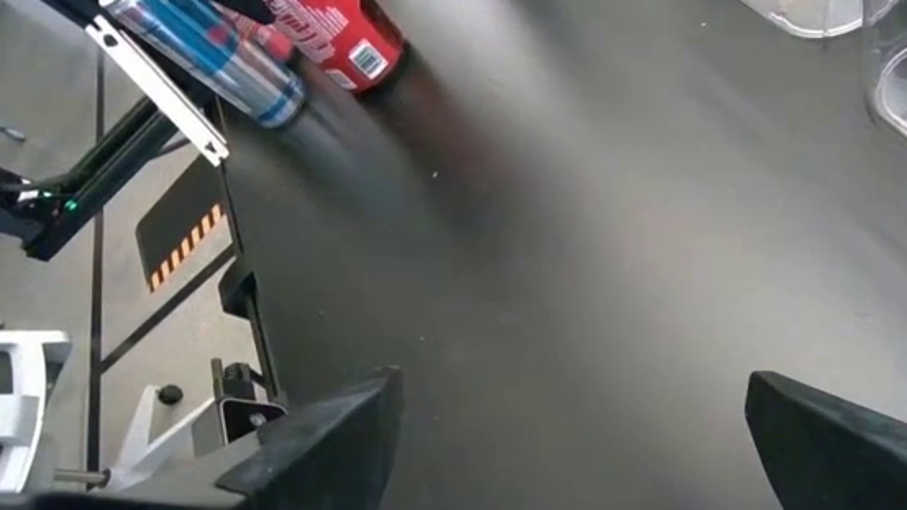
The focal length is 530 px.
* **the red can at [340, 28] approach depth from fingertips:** 31.0 centimetres
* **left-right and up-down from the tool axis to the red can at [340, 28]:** left by 13.9 centimetres / up by 10.0 centimetres
